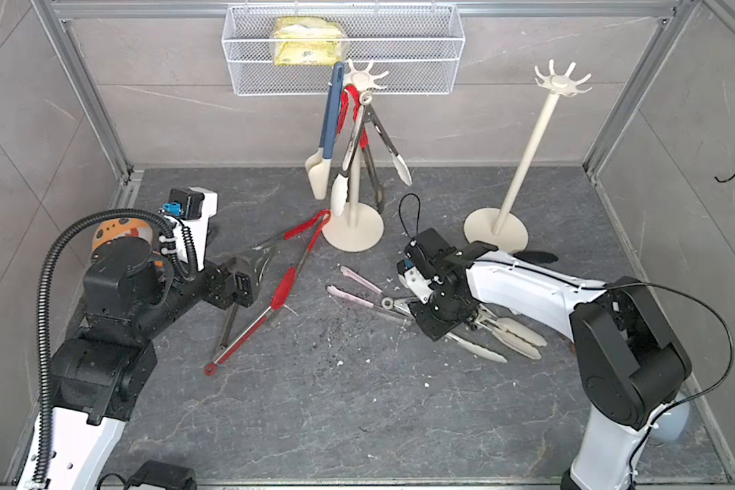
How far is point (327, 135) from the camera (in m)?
0.853
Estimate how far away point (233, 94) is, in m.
0.963
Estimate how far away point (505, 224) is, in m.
1.072
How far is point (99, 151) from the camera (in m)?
1.195
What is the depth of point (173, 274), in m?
0.559
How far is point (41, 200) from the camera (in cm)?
93.9
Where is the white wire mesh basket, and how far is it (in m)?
(295, 49), 0.875 m
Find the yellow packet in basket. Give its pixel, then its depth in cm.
(300, 40), 88.8 cm
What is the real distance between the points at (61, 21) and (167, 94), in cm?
24.1
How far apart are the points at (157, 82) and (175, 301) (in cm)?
69.0
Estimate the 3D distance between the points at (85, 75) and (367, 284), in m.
0.738
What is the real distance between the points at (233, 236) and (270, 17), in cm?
46.5
